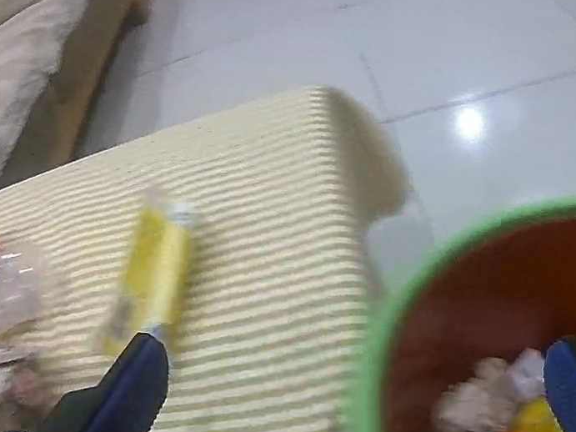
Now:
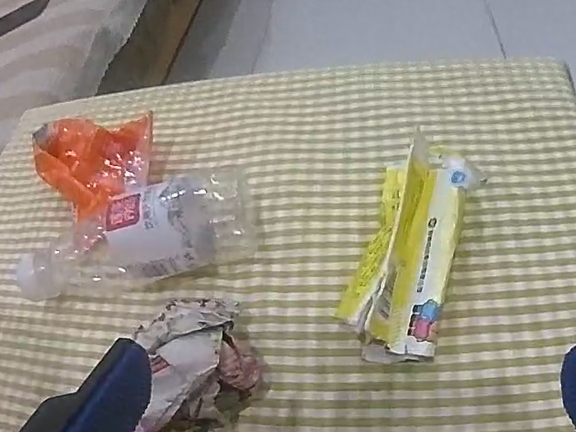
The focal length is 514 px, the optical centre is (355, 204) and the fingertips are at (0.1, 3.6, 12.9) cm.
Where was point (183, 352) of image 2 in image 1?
out of view
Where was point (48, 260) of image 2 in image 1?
out of view
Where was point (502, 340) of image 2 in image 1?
[228, 348]
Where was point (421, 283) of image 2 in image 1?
[152, 310]
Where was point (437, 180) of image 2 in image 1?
[167, 223]
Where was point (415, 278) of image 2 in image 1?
[149, 305]
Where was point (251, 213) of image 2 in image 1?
[54, 278]
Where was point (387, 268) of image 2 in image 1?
[118, 302]
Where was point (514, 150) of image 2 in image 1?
[262, 179]
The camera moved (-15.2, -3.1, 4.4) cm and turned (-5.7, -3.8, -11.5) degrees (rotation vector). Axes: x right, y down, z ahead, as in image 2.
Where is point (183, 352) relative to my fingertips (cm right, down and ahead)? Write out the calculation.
Same point in image 1: out of view, so can't triangulate
Estimated depth ≈ 22.9 cm
Right of the camera ≈ -8.2 cm
Down from the camera ≈ 7.1 cm
Offset = (right, down, depth) - fingertips = (-8.2, 7.1, 22.9) - (0.1, 3.6, 12.9) = (-8.3, 3.5, 10.0) cm
Between the fingers? no
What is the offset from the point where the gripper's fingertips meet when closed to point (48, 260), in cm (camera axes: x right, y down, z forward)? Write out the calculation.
Same point in image 1: out of view, so can't triangulate
Estimated depth ≈ 29.4 cm
Right of the camera ≈ -20.2 cm
Down from the camera ≈ 3.7 cm
Offset = (right, down, depth) - fingertips = (-20.2, 3.7, 29.4) - (0.1, 3.6, 12.9) = (-20.3, 0.1, 16.5) cm
Between the fingers? no
